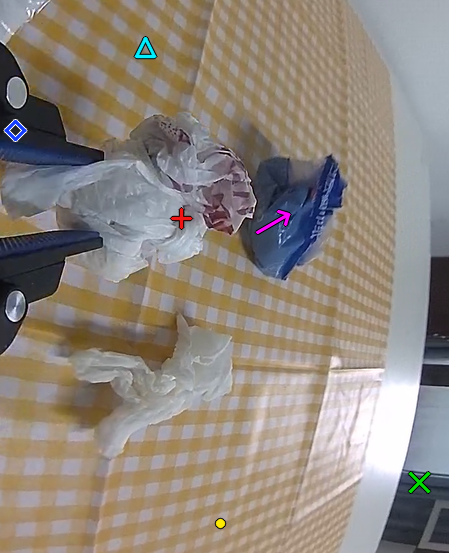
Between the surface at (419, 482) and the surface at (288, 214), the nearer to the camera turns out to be the surface at (288, 214).
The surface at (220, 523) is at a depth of 29.7 cm.
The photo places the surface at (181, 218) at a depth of 13.4 cm.
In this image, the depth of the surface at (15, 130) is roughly 7.1 cm.
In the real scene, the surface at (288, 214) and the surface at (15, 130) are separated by 21.1 cm, point to point.
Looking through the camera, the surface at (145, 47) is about 21.4 cm away.
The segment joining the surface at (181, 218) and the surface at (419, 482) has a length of 345.5 cm.
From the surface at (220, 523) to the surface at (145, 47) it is 36.7 cm.
